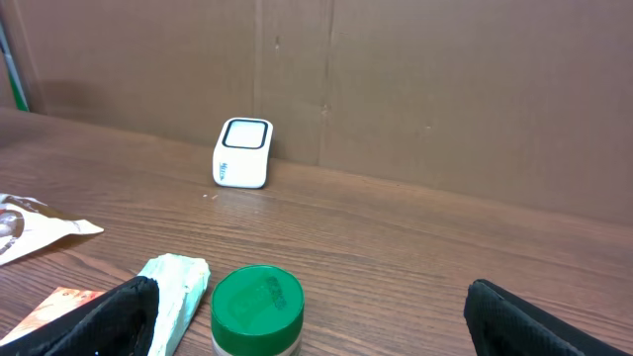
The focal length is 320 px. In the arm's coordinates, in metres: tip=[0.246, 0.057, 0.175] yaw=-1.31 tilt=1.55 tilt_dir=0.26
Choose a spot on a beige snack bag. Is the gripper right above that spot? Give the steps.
Beige snack bag: pixel (34, 223)
Spot straight below the gripper: below the picture
Gap right in the picture ≈ -0.307 m
Gap up in the picture ≈ 0.229 m
Picture right, in the arm's axes = (cos(yaw), sin(yaw)) = (cos(-1.31), sin(-1.31)) = (0.258, -0.966)
Picture up, in the arm's axes = (-sin(yaw), cos(yaw)) = (0.966, 0.258)
Move = gap right * picture right + gap up * picture up = -0.307 * (0.258, -0.966) + 0.229 * (0.966, 0.258) = (0.142, 0.356) m
Target = tip + move = (0.246, 0.057) + (0.142, 0.356) = (0.388, 0.413) m
Distance to move = sqrt(0.142^2 + 0.356^2) = 0.383 m
Lined up (within 0.02 m)? 0.383 >= 0.02, so no
